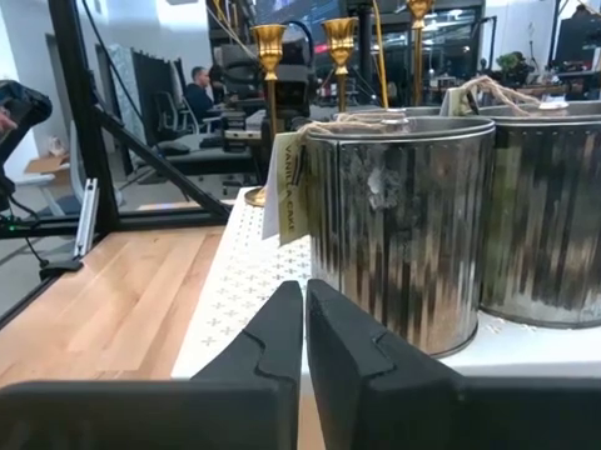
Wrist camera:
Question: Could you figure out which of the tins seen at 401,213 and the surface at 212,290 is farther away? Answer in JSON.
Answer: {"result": "surface at 212,290"}

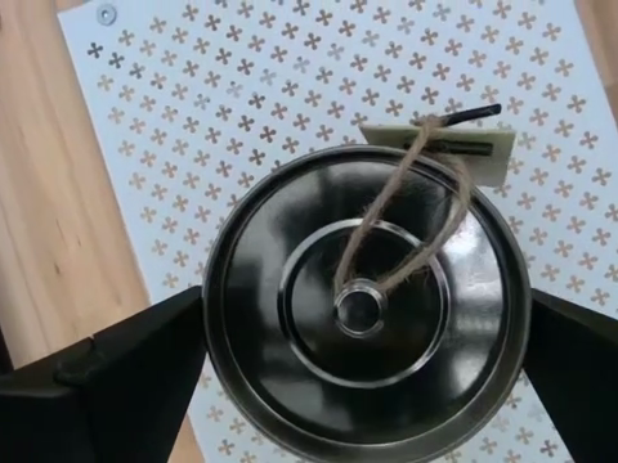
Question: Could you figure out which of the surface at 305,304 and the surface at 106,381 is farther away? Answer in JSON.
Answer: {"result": "surface at 305,304"}

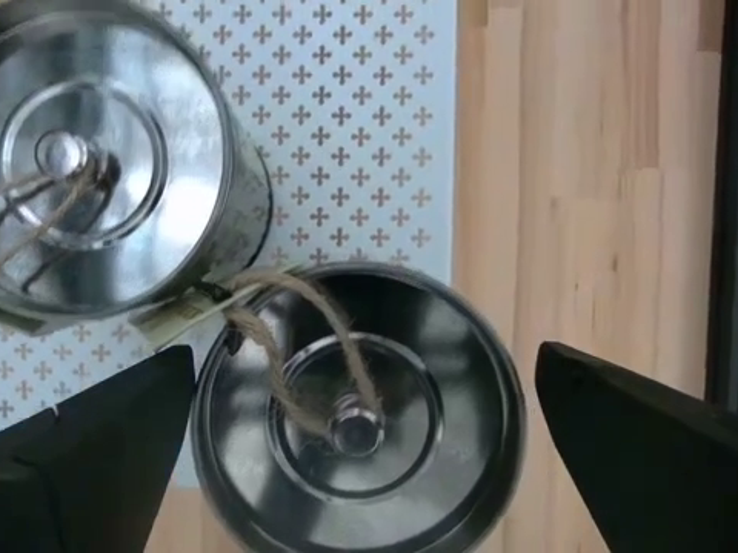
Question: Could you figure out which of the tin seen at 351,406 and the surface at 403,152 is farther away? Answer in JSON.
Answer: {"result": "surface at 403,152"}

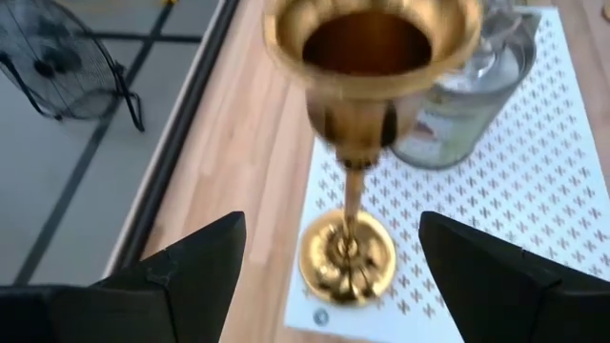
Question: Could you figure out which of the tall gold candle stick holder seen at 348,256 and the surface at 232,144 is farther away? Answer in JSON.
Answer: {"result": "surface at 232,144"}

